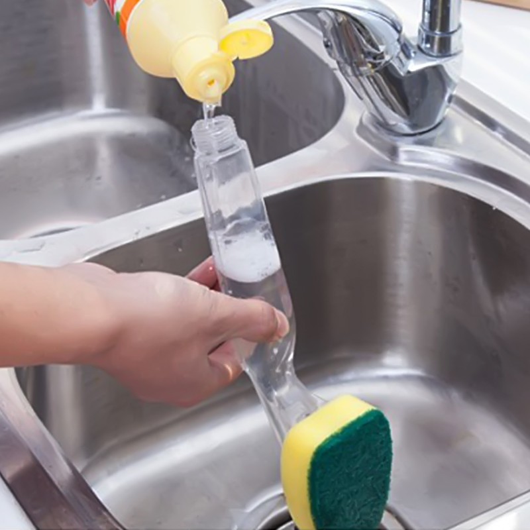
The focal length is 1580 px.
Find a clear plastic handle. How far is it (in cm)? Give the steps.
Location: (248, 264)
Endpoints: (213, 118), (287, 431)
Apparent size = √((287 - 213)² + (431 - 118)²) = 322 px
Real size ≈ 17.9 cm
Distance from the camera = focal length · real size / apparent size = 1580 · 17.9 / 322 = 87.8 cm
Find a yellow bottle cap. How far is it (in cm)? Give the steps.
Location: (246, 39)
Endpoints: (219, 42), (272, 36)
Apparent size = √((272 - 219)² + (42 - 36)²) = 53 px
Real size ≈ 2.7 cm
Distance from the camera = focal length · real size / apparent size = 1580 · 2.7 / 53 = 80.5 cm
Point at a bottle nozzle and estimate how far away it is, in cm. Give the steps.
Location: (203, 69)
Endpoints: (186, 41), (220, 98)
Apparent size = √((220 - 186)² + (98 - 41)²) = 66 px
Real size ≈ 3.3 cm
Distance from the camera = focal length · real size / apparent size = 1580 · 3.3 / 66 = 79.0 cm
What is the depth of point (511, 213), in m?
0.973
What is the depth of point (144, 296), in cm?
79.8
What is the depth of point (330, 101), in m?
1.140
